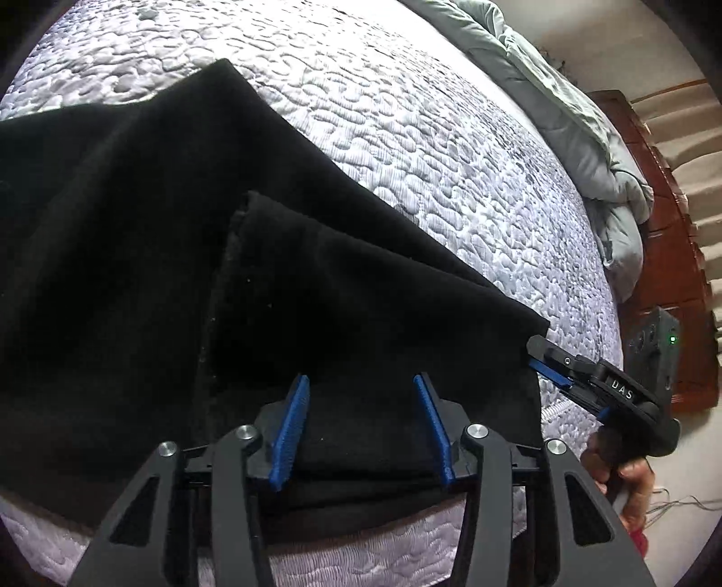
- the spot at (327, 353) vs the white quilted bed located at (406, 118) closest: the spot at (327, 353)
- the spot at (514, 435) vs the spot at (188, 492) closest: the spot at (188, 492)
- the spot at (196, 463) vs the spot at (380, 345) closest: the spot at (196, 463)
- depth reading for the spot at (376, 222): 6 inches
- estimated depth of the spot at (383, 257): 5 inches
